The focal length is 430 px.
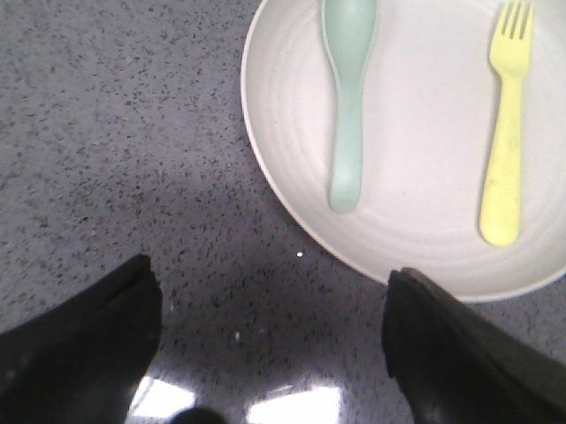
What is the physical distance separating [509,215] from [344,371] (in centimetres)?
12.7

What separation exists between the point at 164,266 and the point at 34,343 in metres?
0.165

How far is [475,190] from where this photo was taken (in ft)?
0.867

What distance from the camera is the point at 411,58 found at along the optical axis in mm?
285

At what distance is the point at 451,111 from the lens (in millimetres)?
277

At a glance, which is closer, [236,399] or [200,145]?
[236,399]

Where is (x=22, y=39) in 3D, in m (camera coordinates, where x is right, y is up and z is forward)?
(-0.156, 0.092, 0.261)

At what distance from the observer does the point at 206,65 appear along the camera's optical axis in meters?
0.270

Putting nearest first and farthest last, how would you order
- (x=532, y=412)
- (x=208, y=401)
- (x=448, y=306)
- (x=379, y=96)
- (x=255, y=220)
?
1. (x=532, y=412)
2. (x=448, y=306)
3. (x=208, y=401)
4. (x=255, y=220)
5. (x=379, y=96)

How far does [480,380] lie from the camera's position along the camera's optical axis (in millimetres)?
73

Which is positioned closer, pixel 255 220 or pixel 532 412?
pixel 532 412

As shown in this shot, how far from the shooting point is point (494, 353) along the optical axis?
0.239ft

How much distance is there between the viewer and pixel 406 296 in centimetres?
10.0

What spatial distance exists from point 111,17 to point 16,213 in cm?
13.1

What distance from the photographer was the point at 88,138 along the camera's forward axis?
24.8 cm

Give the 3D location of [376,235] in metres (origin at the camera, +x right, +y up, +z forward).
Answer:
(0.053, -0.025, 0.250)

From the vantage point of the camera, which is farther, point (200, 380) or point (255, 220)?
point (255, 220)

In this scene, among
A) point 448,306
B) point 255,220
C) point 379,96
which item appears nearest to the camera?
point 448,306

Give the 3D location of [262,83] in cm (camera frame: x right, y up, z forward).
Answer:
(-1.2, 6.3, 25.0)

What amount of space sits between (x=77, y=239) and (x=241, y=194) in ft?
0.296

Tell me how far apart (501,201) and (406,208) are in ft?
0.172

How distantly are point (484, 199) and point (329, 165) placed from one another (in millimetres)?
91

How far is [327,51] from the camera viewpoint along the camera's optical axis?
267 millimetres
